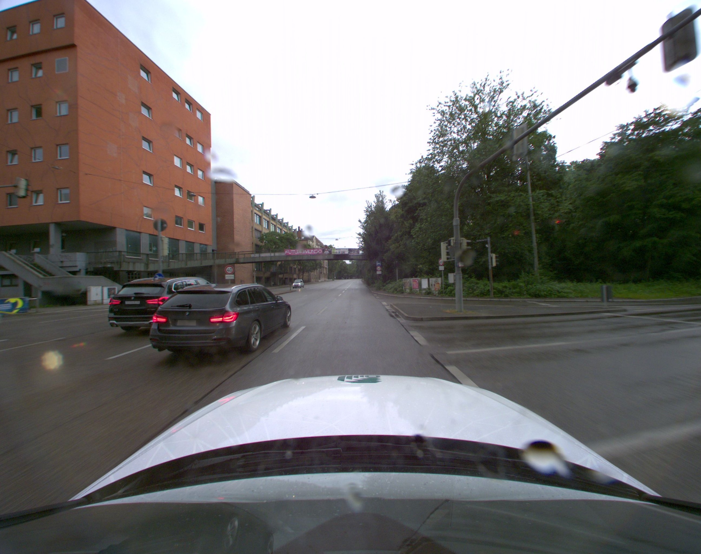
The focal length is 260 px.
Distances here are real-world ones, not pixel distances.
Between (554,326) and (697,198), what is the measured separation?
2572 centimetres

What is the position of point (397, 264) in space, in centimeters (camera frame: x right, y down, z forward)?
(446, -111, 2778)

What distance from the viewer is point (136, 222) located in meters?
28.7

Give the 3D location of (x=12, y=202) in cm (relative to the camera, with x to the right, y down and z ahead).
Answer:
(-3232, -680, 2472)

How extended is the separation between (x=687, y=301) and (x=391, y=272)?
21751mm

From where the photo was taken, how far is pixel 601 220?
2597cm

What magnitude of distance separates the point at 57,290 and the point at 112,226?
833 centimetres

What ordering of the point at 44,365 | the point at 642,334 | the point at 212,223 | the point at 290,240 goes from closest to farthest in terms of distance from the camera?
the point at 44,365 < the point at 642,334 < the point at 212,223 < the point at 290,240

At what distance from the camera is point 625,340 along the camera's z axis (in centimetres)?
648

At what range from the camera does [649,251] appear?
24.2 meters

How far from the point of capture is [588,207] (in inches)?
1102

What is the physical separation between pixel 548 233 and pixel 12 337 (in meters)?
33.6

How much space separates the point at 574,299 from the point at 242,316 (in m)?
20.9

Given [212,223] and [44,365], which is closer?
[44,365]

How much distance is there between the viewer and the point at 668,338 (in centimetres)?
661

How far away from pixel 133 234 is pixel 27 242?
11.0m

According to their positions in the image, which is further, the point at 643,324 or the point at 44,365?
the point at 643,324

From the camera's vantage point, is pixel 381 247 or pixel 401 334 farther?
pixel 381 247

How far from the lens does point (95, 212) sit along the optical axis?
2479 cm

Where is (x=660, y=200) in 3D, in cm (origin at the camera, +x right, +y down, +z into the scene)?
(2639, -643, 2272)

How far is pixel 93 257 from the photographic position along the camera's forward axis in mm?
26785

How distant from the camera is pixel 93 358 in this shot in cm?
526

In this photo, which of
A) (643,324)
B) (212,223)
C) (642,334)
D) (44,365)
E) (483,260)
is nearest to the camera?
(44,365)
